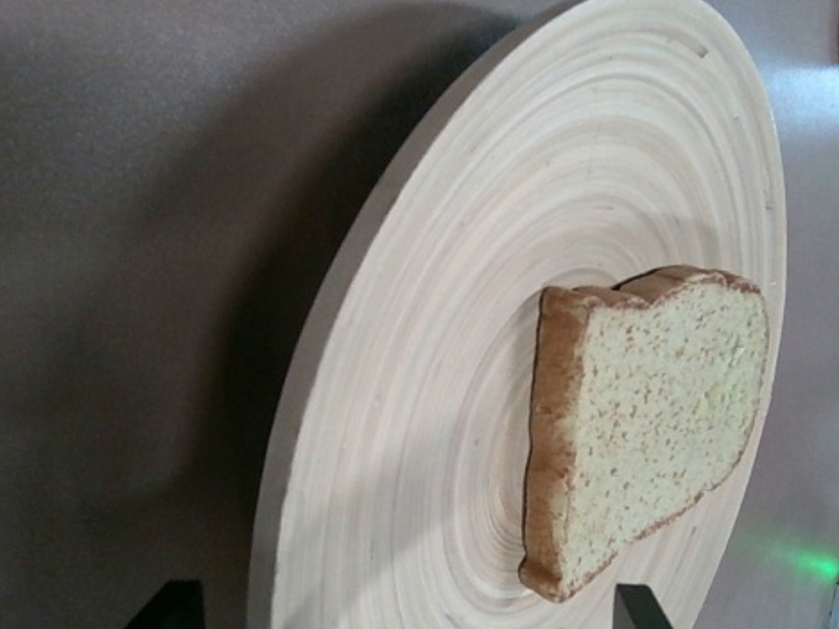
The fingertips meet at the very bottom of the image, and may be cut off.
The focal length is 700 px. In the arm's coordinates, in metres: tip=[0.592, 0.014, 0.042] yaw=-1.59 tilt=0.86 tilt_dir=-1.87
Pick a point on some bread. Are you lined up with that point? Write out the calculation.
Bread: at (648, 364)
Spot straight below the gripper: (351, 590)
Error right in the picture ≈ 0.141 m
Error up in the picture ≈ 0.028 m
Picture right, in the arm's axes = (cos(yaw), sin(yaw)) = (cos(-1.59), sin(-1.59)) = (-0.019, -1.000)
Picture up, in the arm's axes = (-sin(yaw), cos(yaw)) = (1.000, -0.019)
Move = error right × picture right + error up × picture up = 0.141 × (-0.019, -1.000) + 0.028 × (1.000, -0.019) = (0.025, -0.142) m
Goal = tip + move = (0.592, 0.014) + (0.025, -0.142) = (0.617, -0.128) m
Distance to move = √(0.025² + (-0.142)²) = 0.144 m
Lined up (within 0.02 m)? 0.144 ≥ 0.02, so no
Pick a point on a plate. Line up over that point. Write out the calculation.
Plate: at (599, 149)
Spot straight below the gripper: (351, 590)
Error right in the picture ≈ 0.108 m
Error up in the picture ≈ 0.107 m
Picture right, in the arm's axes = (cos(yaw), sin(yaw)) = (cos(-1.59), sin(-1.59)) = (-0.019, -1.000)
Picture up, in the arm's axes = (-sin(yaw), cos(yaw)) = (1.000, -0.019)
Move = error right × picture right + error up × picture up = 0.108 × (-0.019, -1.000) + 0.107 × (1.000, -0.019) = (0.105, -0.110) m
Goal = tip + move = (0.592, 0.014) + (0.105, -0.110) = (0.697, -0.096) m
Distance to move = √(0.105² + (-0.110)²) = 0.152 m
Lined up already (within 0.02 m)? 0.152 ≥ 0.02, so no
